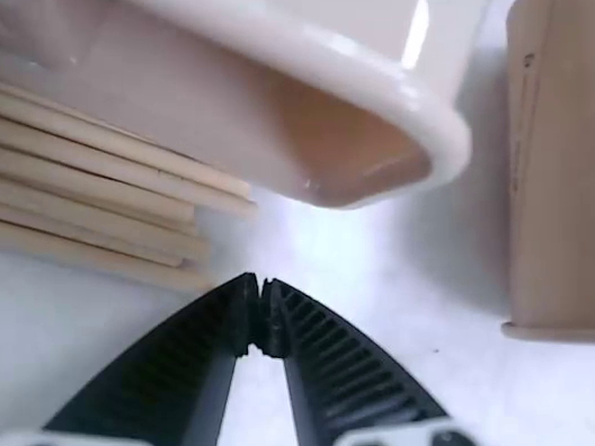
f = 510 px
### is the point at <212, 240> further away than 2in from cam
yes

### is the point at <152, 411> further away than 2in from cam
yes

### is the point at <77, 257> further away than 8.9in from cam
no

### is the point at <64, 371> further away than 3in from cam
yes

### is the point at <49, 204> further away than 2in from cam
yes

